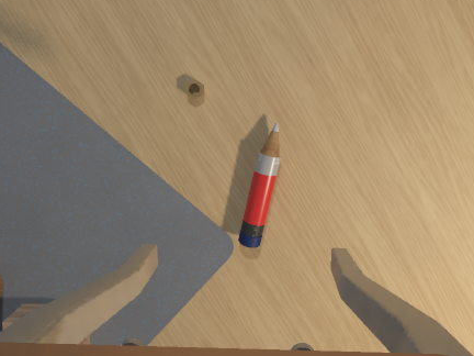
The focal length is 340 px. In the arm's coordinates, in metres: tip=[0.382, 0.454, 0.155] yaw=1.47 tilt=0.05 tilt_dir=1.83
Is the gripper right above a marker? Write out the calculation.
Marker: pixel (260, 191)
Going straight down, the gripper lands at: (249, 177)
Error right in the picture ~ 0.010 m
Error up in the picture ~ -0.007 m
Picture right, in the arm's axes = (cos(yaw), sin(yaw)) = (cos(1.47), sin(1.47)) = (0.101, 0.995)
Picture up, in the arm's axes = (-sin(yaw), cos(yaw)) = (-0.995, 0.101)
Move = error right * picture right + error up * picture up = 0.010 * (0.101, 0.995) + (-0.007) * (-0.995, 0.101) = (0.008, 0.009) m
Goal = tip + move = (0.382, 0.454) + (0.008, 0.009) = (0.390, 0.463) m
Distance to move = sqrt(0.008**2 + 0.009**2) = 0.012 m
Lined up (within 0.02 m)? 0.012 < 0.02, so yes
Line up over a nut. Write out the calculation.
Nut: pixel (189, 91)
Going straight down, the gripper lands at: (249, 177)
Error right in the picture ~ -0.045 m
Error up in the picture ~ 0.068 m
Picture right, in the arm's axes = (cos(yaw), sin(yaw)) = (cos(1.47), sin(1.47)) = (0.101, 0.995)
Picture up, in the arm's axes = (-sin(yaw), cos(yaw)) = (-0.995, 0.101)
Move = error right * picture right + error up * picture up = -0.045 * (0.101, 0.995) + 0.068 * (-0.995, 0.101) = (-0.072, -0.038) m
Goal = tip + move = (0.382, 0.454) + (-0.072, -0.038) = (0.310, 0.416) m
Distance to move = sqrt((-0.072)**2 + (-0.038)**2) = 0.081 m
Lined up before the move (within 0.02 m)? 0.081 >= 0.02, so no
